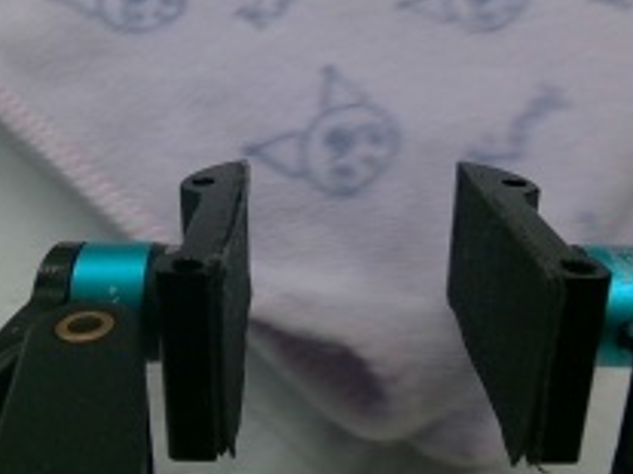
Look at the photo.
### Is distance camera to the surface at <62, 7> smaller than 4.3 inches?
No

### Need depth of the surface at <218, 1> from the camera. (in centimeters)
16.7 centimeters

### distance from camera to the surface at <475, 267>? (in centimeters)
9.7 centimeters

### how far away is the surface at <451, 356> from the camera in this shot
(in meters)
0.105 meters

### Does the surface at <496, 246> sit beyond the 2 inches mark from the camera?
Yes

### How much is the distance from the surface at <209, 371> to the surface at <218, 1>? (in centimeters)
11.9 centimeters

